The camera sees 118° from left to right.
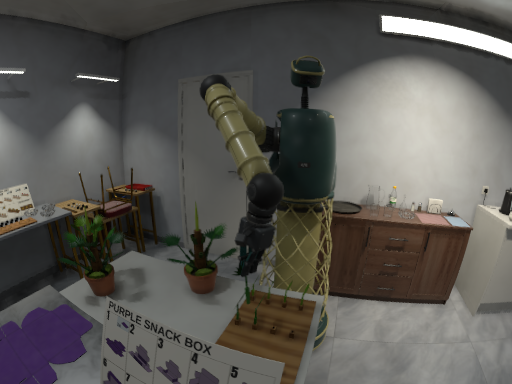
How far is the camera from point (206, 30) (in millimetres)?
2310

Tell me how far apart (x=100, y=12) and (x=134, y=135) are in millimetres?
1631

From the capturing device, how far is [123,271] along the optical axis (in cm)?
113.1

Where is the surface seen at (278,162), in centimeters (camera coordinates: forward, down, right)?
(143.7, -17.1, 13.1)

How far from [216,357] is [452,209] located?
248.3cm

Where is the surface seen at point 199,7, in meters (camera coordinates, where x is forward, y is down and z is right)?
(2.070, -1.932, -0.592)

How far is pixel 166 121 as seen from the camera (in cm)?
272.0

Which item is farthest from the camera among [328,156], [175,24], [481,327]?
[175,24]

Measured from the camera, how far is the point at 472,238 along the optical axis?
70.39 inches

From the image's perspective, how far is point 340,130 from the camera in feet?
6.968

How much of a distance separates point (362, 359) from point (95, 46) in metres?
4.109

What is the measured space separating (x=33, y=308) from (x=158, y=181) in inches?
94.60

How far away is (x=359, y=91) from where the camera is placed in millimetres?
1982

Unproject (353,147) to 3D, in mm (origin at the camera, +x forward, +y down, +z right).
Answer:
(2117, -403, 882)

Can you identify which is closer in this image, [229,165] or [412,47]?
[412,47]

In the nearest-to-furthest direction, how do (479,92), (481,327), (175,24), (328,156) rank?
(328,156) → (481,327) → (479,92) → (175,24)

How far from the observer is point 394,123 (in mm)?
1938

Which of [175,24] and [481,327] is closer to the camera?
[481,327]

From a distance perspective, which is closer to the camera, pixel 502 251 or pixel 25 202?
pixel 502 251

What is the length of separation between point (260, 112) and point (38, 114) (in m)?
2.348

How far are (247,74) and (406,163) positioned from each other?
173.4 centimetres

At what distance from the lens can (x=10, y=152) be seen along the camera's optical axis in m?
1.549

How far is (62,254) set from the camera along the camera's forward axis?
2219 millimetres
